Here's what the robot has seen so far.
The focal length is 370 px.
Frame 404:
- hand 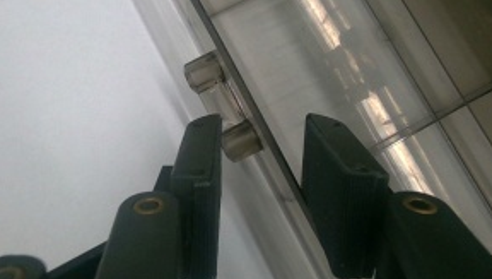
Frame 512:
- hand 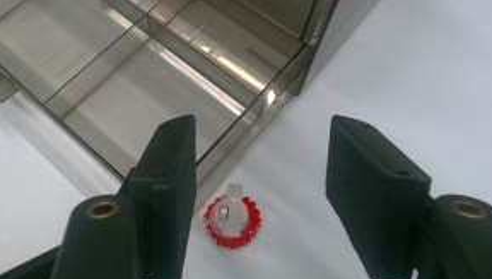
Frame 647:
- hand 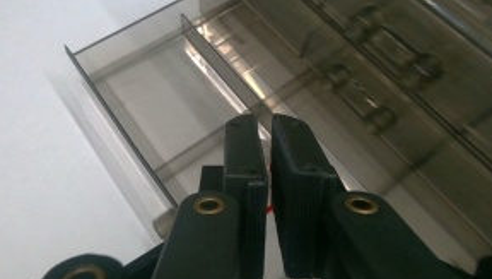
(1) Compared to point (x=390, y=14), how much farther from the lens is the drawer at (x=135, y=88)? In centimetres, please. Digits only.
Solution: 8.0
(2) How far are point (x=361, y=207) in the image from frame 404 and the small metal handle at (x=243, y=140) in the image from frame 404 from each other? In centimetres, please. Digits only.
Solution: 3.5
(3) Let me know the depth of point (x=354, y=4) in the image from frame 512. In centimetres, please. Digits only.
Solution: 15.7
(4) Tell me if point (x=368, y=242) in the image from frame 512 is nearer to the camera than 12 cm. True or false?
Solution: true
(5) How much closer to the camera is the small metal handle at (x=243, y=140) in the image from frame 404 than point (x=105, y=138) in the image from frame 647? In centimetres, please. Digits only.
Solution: 9.6
